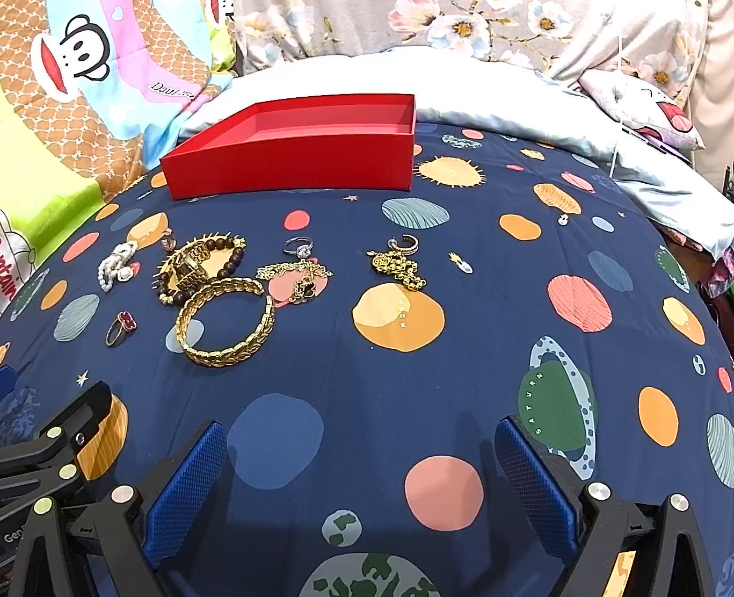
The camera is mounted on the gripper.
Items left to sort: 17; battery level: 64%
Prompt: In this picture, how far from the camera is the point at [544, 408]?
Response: 12.9 cm

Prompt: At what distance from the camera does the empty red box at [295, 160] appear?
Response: 25.9 cm

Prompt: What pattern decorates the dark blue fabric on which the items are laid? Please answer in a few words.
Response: Planets and other space motifs

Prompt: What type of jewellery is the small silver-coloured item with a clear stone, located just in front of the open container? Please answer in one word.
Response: Ring

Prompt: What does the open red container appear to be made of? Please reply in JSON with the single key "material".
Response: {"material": "cardboard"}

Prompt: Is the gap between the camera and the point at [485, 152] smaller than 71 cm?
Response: Yes

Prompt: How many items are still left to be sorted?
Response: There are 17 items left to sort.

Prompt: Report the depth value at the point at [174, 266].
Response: 19.7 cm

